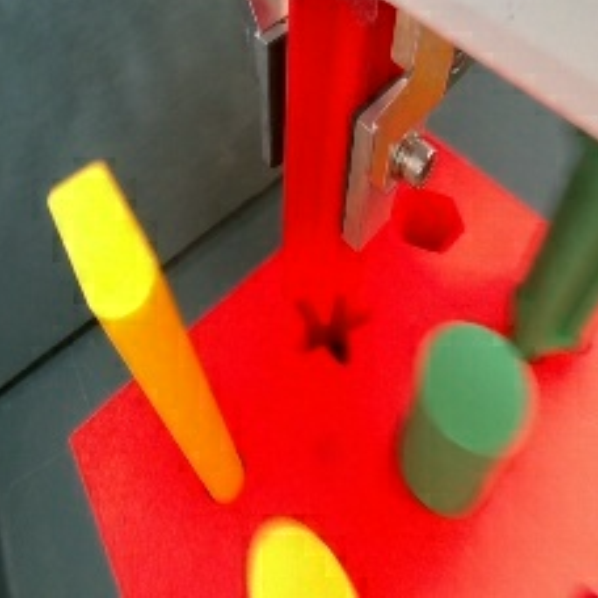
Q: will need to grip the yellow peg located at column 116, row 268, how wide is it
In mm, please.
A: 15 millimetres
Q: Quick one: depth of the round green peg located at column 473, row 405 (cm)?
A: 12.0 centimetres
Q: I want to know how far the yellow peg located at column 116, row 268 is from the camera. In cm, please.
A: 8.8 centimetres
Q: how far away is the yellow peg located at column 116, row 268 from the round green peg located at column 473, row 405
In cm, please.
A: 10.0 centimetres
